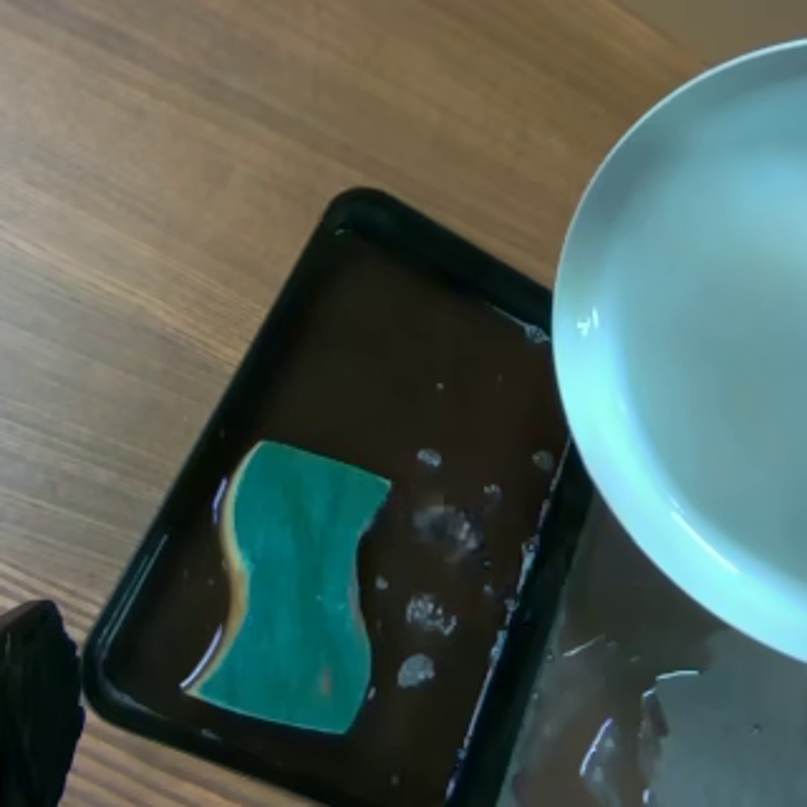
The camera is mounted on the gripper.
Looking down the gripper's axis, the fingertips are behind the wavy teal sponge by 21 cm.
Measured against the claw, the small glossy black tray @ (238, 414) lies left.
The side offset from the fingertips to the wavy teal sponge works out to 8 cm left.
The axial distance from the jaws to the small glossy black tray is 27 cm.
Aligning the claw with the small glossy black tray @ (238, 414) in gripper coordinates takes 12 cm left and 13 cm down.
